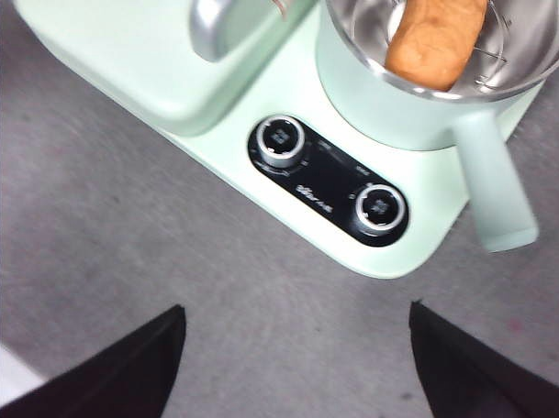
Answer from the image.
Is the tool tip left of the orange-brown potato at (435,39)? (Y/N) Answer: Y
Per the end effector's camera, does it need to go up or down to point at the orange-brown potato at (435,39)? Answer: Direction: up.
What forward distance along the gripper's axis separates the fingertips from the orange-brown potato at (435,39) (cm)? Answer: Approx. 15.6 centimetres.
